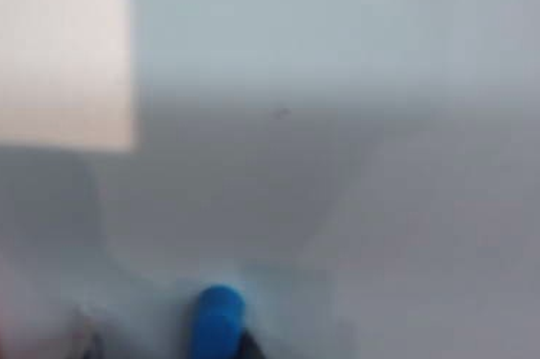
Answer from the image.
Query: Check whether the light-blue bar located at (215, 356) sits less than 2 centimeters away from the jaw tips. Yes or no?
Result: yes
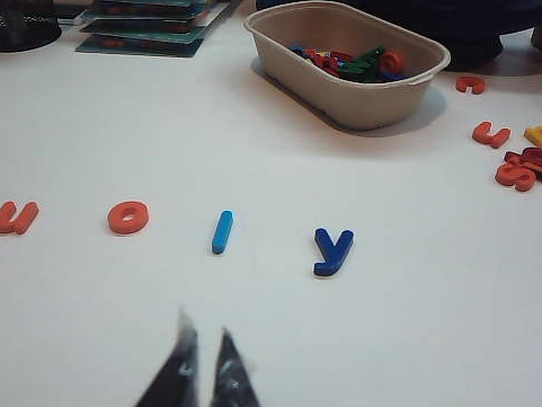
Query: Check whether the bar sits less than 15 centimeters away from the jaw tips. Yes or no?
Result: no
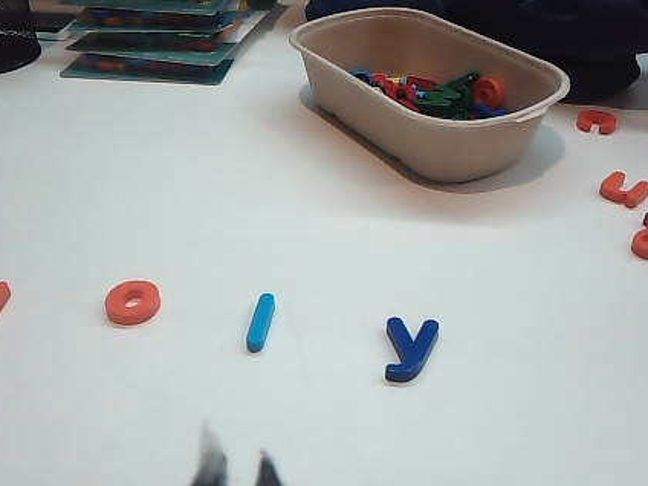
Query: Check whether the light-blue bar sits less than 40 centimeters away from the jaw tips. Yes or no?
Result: yes
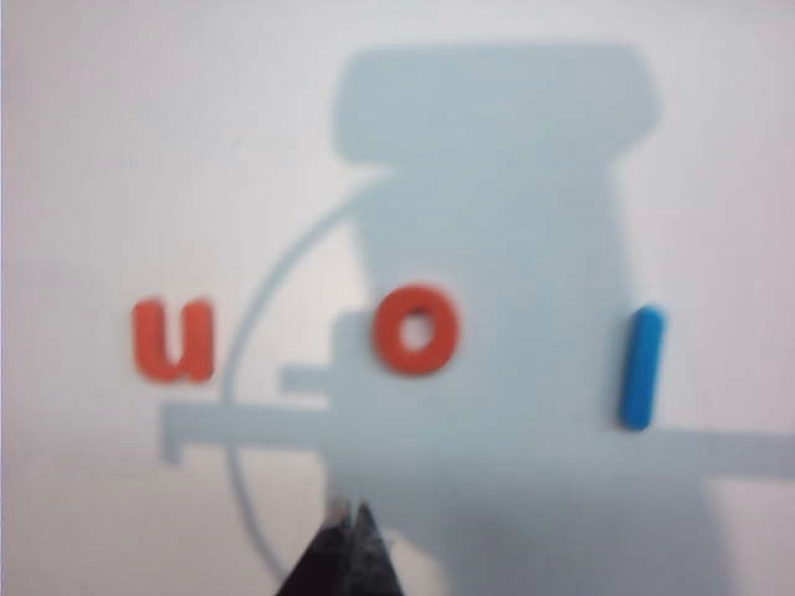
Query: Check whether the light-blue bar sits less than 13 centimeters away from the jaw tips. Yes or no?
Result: yes
